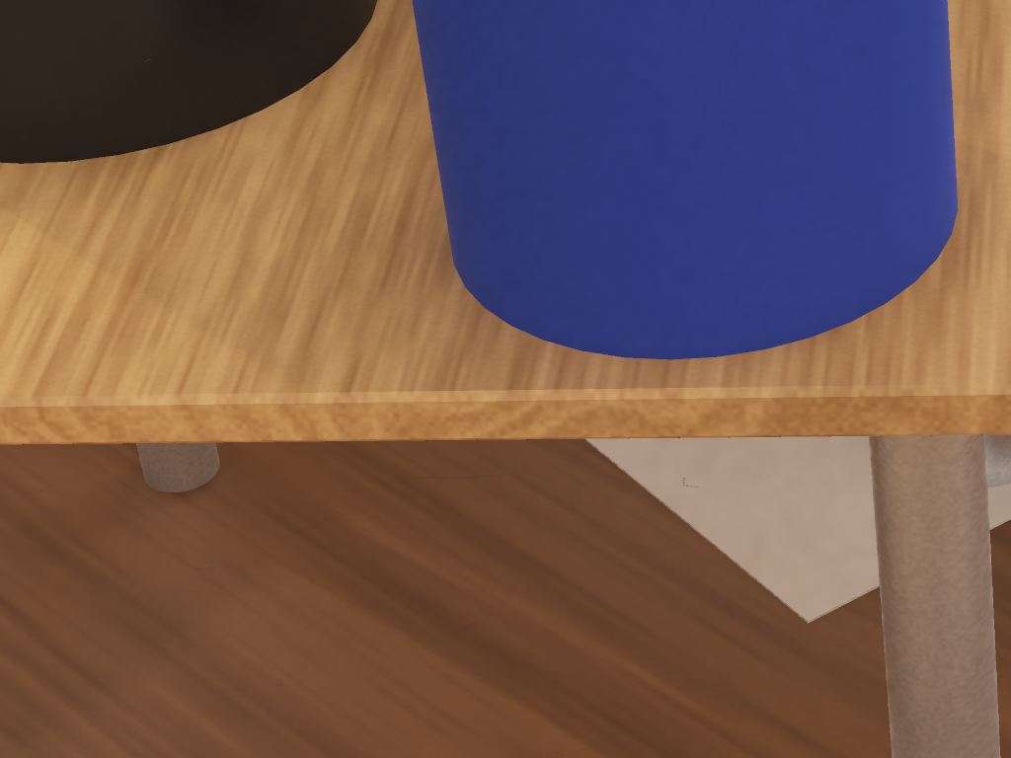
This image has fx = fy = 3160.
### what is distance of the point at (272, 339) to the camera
About 0.428 meters.

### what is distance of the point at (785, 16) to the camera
About 0.386 meters.

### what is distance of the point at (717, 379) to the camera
About 0.407 meters.

